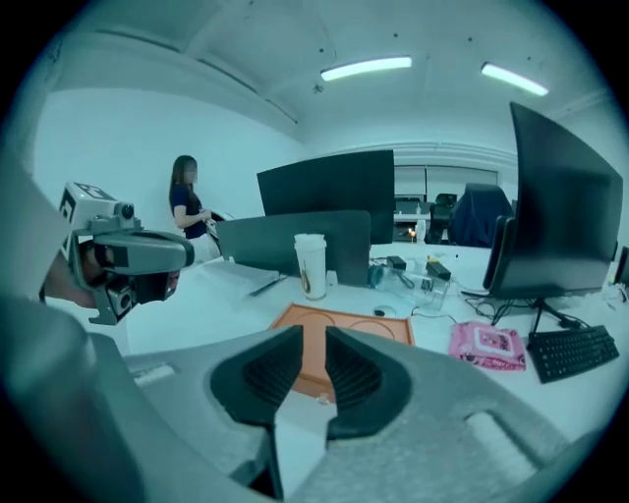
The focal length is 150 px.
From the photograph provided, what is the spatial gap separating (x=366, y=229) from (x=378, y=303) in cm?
22.5

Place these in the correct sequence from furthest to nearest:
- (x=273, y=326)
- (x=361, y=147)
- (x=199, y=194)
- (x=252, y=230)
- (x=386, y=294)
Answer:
(x=361, y=147)
(x=199, y=194)
(x=252, y=230)
(x=386, y=294)
(x=273, y=326)

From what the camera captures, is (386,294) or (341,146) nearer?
(386,294)

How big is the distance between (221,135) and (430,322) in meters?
2.570

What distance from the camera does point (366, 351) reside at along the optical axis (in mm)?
67

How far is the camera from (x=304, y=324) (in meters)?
0.266

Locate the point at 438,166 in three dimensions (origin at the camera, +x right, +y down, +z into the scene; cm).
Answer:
(284.2, -192.0, 259.2)

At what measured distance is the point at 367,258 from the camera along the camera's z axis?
0.445 meters

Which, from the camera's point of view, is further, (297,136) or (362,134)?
(297,136)

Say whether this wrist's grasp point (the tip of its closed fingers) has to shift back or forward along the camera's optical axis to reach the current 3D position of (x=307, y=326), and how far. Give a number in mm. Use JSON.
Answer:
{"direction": "forward", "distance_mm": 154}

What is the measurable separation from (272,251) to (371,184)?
48.5 cm

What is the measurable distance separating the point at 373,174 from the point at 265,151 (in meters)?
2.504

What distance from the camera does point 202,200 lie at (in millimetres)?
1361

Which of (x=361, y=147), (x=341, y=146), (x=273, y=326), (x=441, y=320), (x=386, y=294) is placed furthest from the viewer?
(x=341, y=146)

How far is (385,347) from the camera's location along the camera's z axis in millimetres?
68

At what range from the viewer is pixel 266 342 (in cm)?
7.2

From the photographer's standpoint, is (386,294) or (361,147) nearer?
(386,294)

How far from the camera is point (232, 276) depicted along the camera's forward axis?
54.3 centimetres

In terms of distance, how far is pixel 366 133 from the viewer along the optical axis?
2.638m

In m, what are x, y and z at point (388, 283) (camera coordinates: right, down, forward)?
(0.235, 0.114, 0.449)

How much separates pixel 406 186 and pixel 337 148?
187.6 cm

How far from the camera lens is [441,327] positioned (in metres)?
0.275

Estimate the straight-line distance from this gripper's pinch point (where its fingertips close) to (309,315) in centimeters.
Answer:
20.1

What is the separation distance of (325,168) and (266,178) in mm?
306

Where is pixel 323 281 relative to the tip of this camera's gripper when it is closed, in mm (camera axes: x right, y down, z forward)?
(28, 47, 336)

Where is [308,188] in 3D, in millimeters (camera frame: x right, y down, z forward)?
(-38, -267, 623)

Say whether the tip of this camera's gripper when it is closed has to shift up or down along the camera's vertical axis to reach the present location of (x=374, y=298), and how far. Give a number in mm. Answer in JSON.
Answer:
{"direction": "down", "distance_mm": 102}
